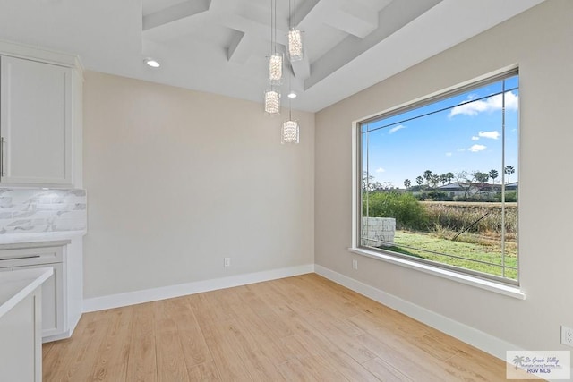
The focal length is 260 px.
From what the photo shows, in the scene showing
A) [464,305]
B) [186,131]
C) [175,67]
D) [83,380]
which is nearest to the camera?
[83,380]

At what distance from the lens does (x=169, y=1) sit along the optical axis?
222 centimetres

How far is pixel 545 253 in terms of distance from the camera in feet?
5.97

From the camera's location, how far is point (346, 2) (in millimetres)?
2219

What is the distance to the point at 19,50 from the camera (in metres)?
2.26

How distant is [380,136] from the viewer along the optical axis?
3.34 metres

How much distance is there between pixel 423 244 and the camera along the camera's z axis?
2.79 m

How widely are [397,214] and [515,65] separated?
1.74 m

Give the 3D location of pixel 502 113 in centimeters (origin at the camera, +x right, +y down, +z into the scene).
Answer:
(180, -65, 213)

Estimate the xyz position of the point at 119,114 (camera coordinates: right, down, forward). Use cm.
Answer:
(-193, -88, 296)

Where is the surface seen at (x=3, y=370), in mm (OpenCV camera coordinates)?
(-1109, 705, 1006)

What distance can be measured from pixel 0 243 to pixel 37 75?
59.1 inches

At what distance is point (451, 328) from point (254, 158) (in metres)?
2.98

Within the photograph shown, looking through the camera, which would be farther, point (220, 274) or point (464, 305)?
point (220, 274)

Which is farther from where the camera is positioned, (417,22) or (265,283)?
(265,283)

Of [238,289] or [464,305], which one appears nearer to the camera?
[464,305]

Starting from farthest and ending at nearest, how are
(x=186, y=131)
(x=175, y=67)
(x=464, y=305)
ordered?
(x=186, y=131), (x=175, y=67), (x=464, y=305)

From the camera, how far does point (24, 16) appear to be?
1931mm

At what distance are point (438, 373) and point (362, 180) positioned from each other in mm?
2260

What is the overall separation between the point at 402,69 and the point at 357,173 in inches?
54.2

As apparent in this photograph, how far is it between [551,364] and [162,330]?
3075mm

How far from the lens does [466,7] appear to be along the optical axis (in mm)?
1860

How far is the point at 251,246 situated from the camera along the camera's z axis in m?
3.73
